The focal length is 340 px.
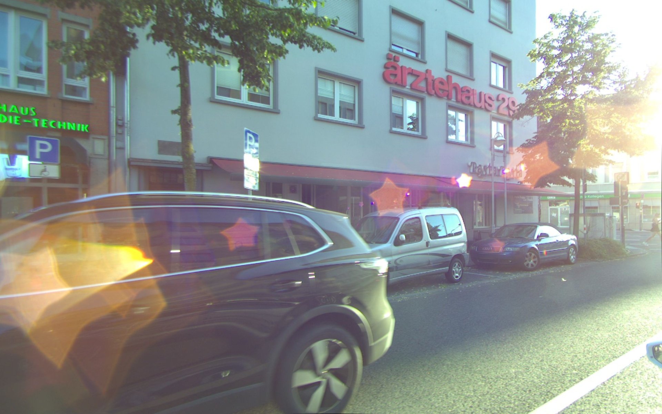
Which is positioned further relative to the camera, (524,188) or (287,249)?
(524,188)

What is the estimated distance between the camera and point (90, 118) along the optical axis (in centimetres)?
786

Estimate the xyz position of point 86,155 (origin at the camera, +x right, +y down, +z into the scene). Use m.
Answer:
(-5.65, -1.18, 7.76)

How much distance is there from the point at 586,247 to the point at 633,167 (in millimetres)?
33381

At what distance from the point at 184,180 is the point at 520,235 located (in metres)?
9.36

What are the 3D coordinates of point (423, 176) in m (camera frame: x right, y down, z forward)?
(3.47, -1.23, 13.14)

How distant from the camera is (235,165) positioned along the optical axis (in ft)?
28.4

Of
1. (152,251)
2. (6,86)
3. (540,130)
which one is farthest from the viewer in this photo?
(540,130)

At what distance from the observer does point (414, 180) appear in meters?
11.4

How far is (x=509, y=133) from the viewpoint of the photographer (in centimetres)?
1793

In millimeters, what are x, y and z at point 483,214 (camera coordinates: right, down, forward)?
(7693, 235, 17376)

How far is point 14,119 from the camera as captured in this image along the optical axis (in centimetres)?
701

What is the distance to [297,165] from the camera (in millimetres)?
10218

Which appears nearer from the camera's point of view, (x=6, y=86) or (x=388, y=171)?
(x=6, y=86)

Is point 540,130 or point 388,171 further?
point 540,130

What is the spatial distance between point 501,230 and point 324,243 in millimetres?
10299

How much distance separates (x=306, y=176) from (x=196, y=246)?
19.2ft

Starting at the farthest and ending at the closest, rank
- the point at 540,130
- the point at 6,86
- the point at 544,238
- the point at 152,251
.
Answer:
the point at 540,130 → the point at 544,238 → the point at 6,86 → the point at 152,251

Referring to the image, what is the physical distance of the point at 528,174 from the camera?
15.1 metres

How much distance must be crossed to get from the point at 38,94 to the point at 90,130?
112 centimetres

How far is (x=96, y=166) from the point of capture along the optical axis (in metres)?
7.87

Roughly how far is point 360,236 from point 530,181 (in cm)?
1496

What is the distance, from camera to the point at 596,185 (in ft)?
125
